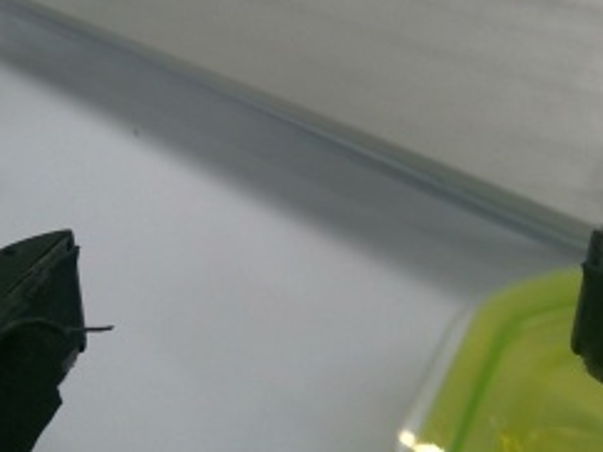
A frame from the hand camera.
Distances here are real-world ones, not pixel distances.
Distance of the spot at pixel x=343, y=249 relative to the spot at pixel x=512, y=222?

about 0.067 meters

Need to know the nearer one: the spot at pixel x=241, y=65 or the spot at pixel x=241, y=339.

the spot at pixel x=241, y=339

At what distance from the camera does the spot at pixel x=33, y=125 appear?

about 0.278 meters

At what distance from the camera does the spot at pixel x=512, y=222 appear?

about 0.215 meters

